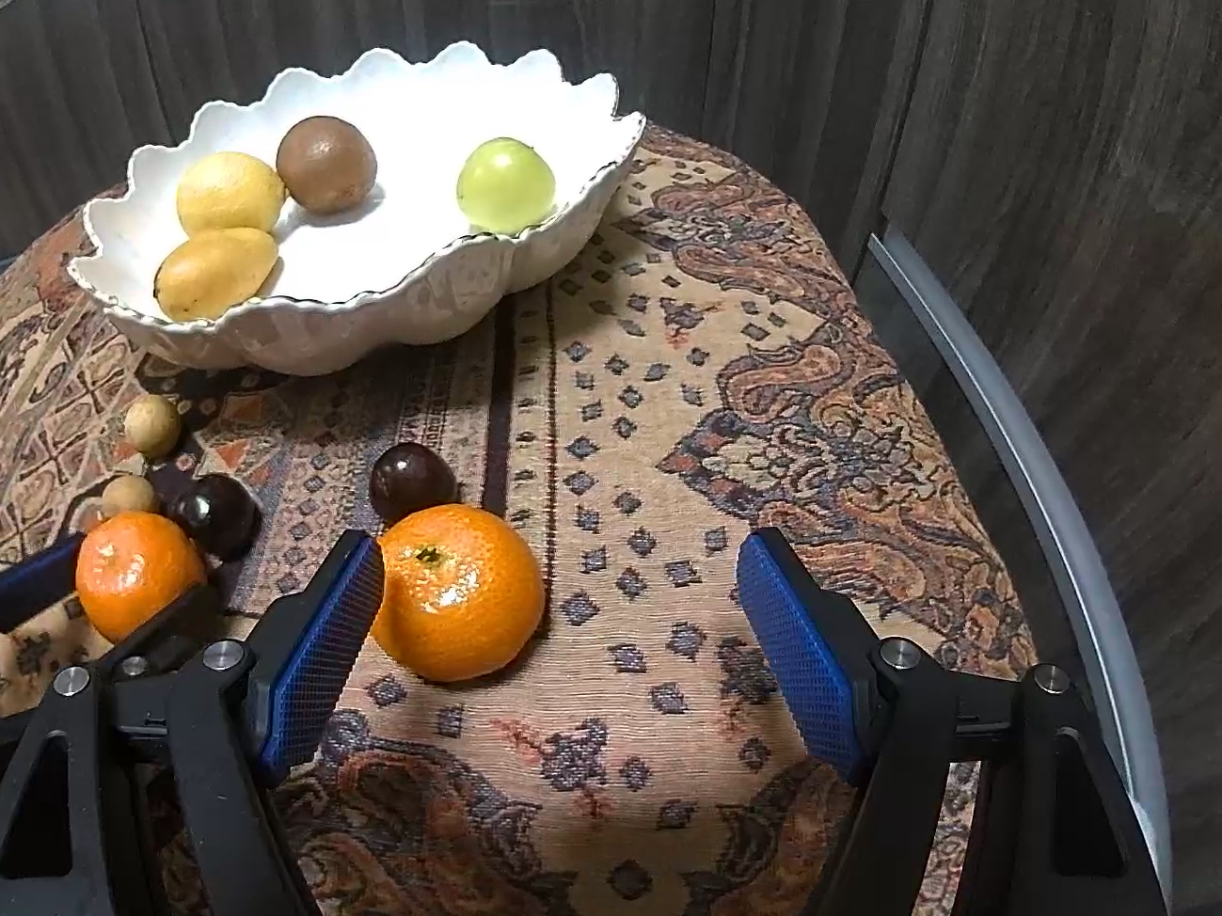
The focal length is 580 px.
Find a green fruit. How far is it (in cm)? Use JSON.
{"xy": [505, 184], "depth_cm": 25.0}
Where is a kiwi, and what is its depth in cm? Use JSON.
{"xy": [327, 164], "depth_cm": 27.6}
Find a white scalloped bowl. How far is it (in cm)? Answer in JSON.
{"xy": [443, 112], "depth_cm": 34.9}
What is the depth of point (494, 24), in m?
0.64
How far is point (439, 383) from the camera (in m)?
0.23
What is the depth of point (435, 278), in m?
0.17
